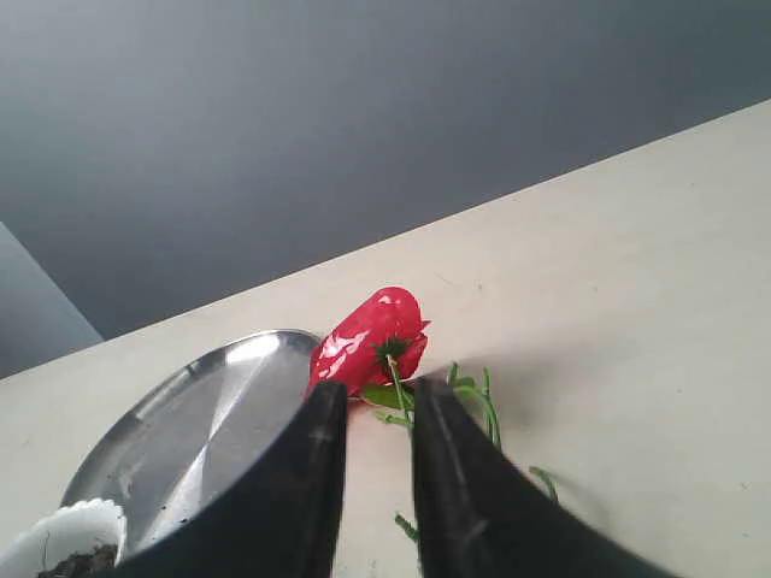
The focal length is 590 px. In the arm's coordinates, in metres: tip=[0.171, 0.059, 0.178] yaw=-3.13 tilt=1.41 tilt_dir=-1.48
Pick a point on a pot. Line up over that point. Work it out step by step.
Pot: at (60, 535)
Where the gripper would land: below the image
Offset right in the image ≈ -0.281 m
Offset up in the image ≈ 0.144 m
Image right, in the arm's axes = (cos(yaw), sin(yaw)) = (cos(-3.13), sin(-3.13)) = (-1.000, -0.012)
Image up, in the arm's axes = (-sin(yaw), cos(yaw)) = (0.012, -1.000)
Move = offset right × image right + offset up × image up = -0.281 × (-1.000, -0.012) + 0.144 × (0.012, -1.000) = (0.283, -0.141) m
Target = tip + move = (0.171, 0.059) + (0.283, -0.141) = (0.454, -0.082) m
Length of the move = √(0.283² + (-0.141)²) = 0.316 m
Lined up already (within 0.02 m)? 0.316 ≥ 0.02, so no
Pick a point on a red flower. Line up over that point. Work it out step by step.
Red flower: at (368, 338)
Where the gripper would land: below the image
Offset right in the image ≈ -0.073 m
Offset up in the image ≈ 0.220 m
Image right, in the arm's axes = (cos(yaw), sin(yaw)) = (cos(-3.13), sin(-3.13)) = (-1.000, -0.012)
Image up, in the arm's axes = (-sin(yaw), cos(yaw)) = (0.012, -1.000)
Move = offset right × image right + offset up × image up = -0.073 × (-1.000, -0.012) + 0.220 × (0.012, -1.000) = (0.076, -0.219) m
Target = tip + move = (0.171, 0.059) + (0.076, -0.219) = (0.247, -0.160) m
Length of the move = √(0.076² + (-0.219)²) = 0.232 m
Lined up already (within 0.02 m)? 0.232 ≥ 0.02, so no
